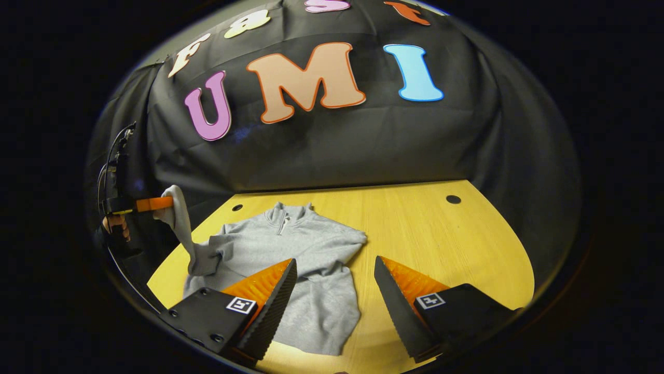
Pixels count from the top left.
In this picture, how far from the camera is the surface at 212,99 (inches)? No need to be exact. 17 inches
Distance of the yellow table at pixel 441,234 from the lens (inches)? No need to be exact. 14 inches
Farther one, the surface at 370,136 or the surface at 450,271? The surface at 370,136
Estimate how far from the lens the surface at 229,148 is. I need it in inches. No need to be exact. 23 inches
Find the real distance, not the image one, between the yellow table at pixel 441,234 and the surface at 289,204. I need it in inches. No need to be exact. 20 inches
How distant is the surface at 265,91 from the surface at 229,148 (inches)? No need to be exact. 12 inches
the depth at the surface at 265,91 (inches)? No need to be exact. 18 inches
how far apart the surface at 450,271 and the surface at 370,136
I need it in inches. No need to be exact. 20 inches
